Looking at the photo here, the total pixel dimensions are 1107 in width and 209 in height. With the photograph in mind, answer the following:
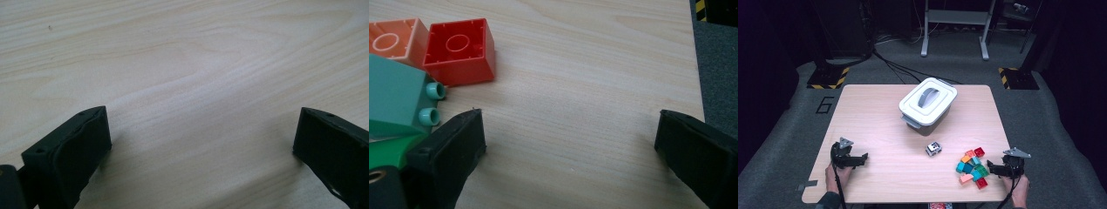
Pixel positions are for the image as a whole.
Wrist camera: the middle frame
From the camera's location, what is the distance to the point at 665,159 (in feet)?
0.29

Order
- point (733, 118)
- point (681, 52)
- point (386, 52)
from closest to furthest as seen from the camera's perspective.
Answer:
point (386, 52) → point (681, 52) → point (733, 118)

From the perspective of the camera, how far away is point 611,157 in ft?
0.32

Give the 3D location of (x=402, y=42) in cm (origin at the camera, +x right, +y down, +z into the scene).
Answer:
(-8.3, -3.4, 10.4)

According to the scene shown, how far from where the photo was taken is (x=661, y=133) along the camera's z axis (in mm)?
82

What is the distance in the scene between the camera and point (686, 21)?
144 mm

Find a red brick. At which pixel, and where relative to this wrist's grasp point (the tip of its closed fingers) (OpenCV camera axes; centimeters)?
(461, 49), offset (-5.8, -3.6, -1.2)

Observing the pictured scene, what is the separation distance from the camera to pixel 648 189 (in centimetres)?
8.9

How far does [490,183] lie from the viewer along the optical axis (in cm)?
9.1

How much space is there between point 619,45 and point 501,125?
0.10 meters

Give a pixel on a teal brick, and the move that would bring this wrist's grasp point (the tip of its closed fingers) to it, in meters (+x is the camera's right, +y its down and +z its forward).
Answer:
[395,98], offset (-0.082, -0.009, -0.025)

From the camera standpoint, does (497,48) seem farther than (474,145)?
Yes

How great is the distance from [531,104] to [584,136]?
0.117 ft

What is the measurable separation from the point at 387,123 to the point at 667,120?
0.12 metres

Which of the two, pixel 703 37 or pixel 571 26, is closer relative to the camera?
pixel 571 26

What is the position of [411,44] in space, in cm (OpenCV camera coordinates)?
(-7.5, -3.2, 10.0)

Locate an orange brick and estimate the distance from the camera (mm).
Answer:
(395,41), 106 mm

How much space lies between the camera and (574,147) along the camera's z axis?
99 mm

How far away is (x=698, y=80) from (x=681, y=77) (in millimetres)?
10

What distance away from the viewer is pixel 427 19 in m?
0.15
